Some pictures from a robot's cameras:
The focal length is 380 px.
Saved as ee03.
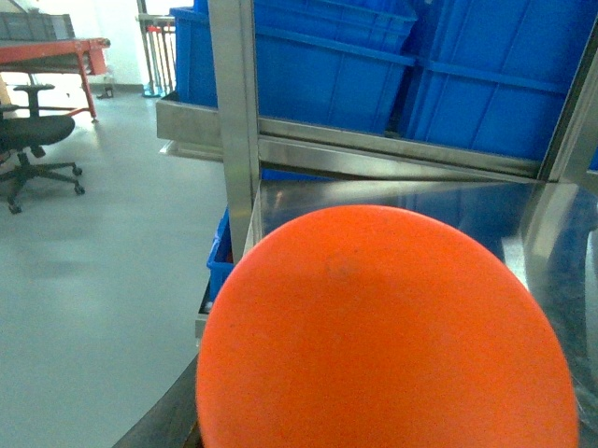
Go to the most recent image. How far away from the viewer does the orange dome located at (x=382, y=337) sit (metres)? 0.065
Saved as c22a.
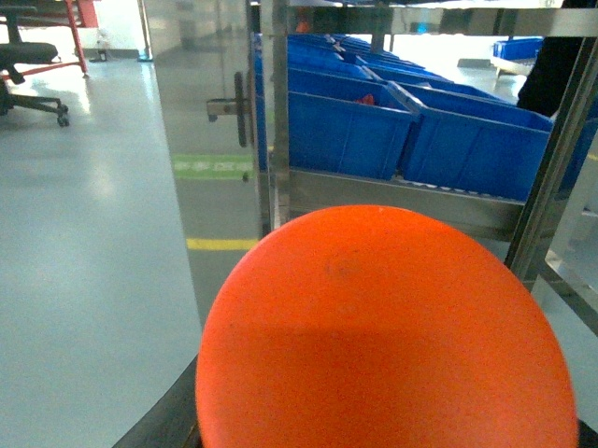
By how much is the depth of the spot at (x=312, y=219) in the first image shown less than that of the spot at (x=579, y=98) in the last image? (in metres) 0.610
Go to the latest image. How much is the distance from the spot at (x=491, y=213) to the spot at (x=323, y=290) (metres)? 0.922
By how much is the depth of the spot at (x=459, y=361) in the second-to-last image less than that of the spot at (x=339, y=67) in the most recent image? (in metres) 1.369
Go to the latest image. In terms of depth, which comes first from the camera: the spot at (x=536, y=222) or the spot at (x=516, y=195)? spot at (x=536, y=222)
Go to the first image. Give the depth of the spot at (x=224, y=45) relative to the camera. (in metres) 0.584
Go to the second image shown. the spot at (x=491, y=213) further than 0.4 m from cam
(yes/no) Yes
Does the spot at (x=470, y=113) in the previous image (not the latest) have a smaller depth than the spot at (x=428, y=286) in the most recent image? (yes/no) No
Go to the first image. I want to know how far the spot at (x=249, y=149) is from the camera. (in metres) 0.675
